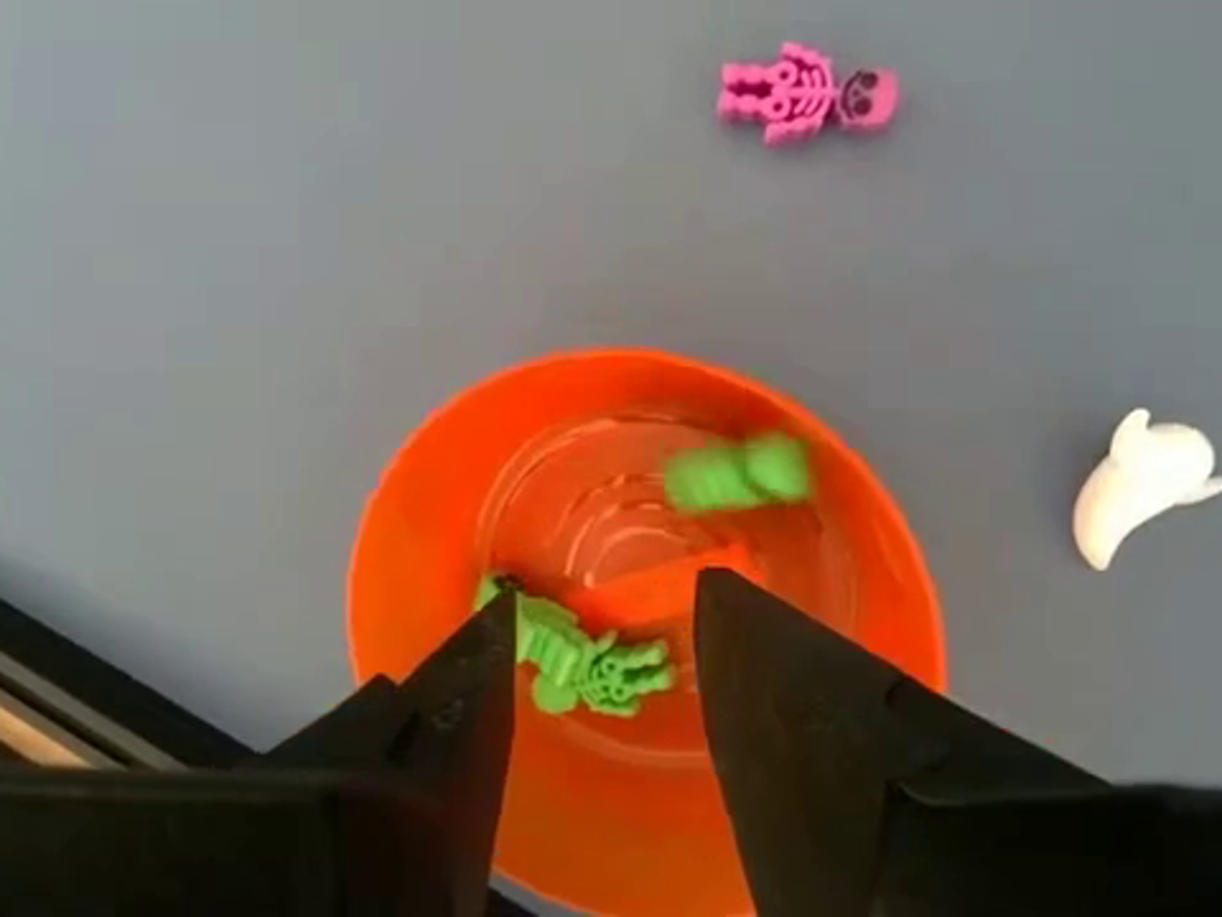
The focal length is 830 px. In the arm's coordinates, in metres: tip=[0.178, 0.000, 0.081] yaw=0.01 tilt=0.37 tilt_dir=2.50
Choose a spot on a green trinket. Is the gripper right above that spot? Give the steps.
Green trinket: at (594, 668)
Where the gripper would land: (662, 505)
Offset right in the picture ≈ -0.014 m
Offset up in the picture ≈ -0.039 m
Picture right, in the arm's axes = (cos(yaw), sin(yaw)) = (cos(0.01), sin(0.01)) = (1.000, 0.010)
Picture up, in the arm's axes = (-sin(yaw), cos(yaw)) = (-0.010, 1.000)
Move = offset right × picture right + offset up × picture up = -0.014 × (1.000, 0.010) + (-0.039) × (-0.010, 1.000) = (-0.014, -0.039) m
New position = tip + move = (0.178, 0.000) + (-0.014, -0.039) = (0.164, -0.039) m
Length of the move = √((-0.014)² + (-0.039)²) = 0.041 m
Lined up (within 0.02 m)? 0.041 ≥ 0.02, so no
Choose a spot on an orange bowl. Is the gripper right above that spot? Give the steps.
Orange bowl: at (426, 551)
Where the gripper would land: (662, 505)
Offset right in the picture ≈ -0.052 m
Offset up in the picture ≈ -0.010 m
Picture right, in the arm's axes = (cos(yaw), sin(yaw)) = (cos(0.01), sin(0.01)) = (1.000, 0.010)
Picture up, in the arm's axes = (-sin(yaw), cos(yaw)) = (-0.010, 1.000)
Move = offset right × picture right + offset up × picture up = -0.052 × (1.000, 0.010) + (-0.010) × (-0.010, 1.000) = (-0.052, -0.011) m
New position = tip + move = (0.178, 0.000) + (-0.052, -0.011) = (0.126, -0.011) m
Length of the move = √((-0.052)² + (-0.011)²) = 0.053 m
Lined up (within 0.02 m)? 0.053 ≥ 0.02, so no
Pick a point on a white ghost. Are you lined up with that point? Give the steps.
White ghost: at (1141, 485)
Where the gripper would land: (662, 505)
Offset right in the picture ≈ 0.093 m
Offset up in the picture ≈ 0.009 m
Picture right, in the arm's axes = (cos(yaw), sin(yaw)) = (cos(0.01), sin(0.01)) = (1.000, 0.010)
Picture up, in the arm's axes = (-sin(yaw), cos(yaw)) = (-0.010, 1.000)
Move = offset right × picture right + offset up × picture up = 0.093 × (1.000, 0.010) + 0.009 × (-0.010, 1.000) = (0.093, 0.010) m
New position = tip + move = (0.178, 0.000) + (0.093, 0.010) = (0.271, 0.010) m
Length of the move = √(0.093² + 0.010²) = 0.094 m
Lined up (within 0.02 m)? 0.094 ≥ 0.02, so no
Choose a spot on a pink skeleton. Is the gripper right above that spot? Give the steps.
Pink skeleton: at (805, 95)
Where the gripper would land: (662, 505)
Offset right in the picture ≈ 0.028 m
Offset up in the picture ≈ 0.086 m
Picture right, in the arm's axes = (cos(yaw), sin(yaw)) = (cos(0.01), sin(0.01)) = (1.000, 0.010)
Picture up, in the arm's axes = (-sin(yaw), cos(yaw)) = (-0.010, 1.000)
Move = offset right × picture right + offset up × picture up = 0.028 × (1.000, 0.010) + 0.086 × (-0.010, 1.000) = (0.027, 0.086) m
New position = tip + move = (0.178, 0.000) + (0.027, 0.086) = (0.205, 0.086) m
Length of the move = √(0.027² + 0.086²) = 0.090 m
Lined up (within 0.02 m)? 0.090 ≥ 0.02, so no
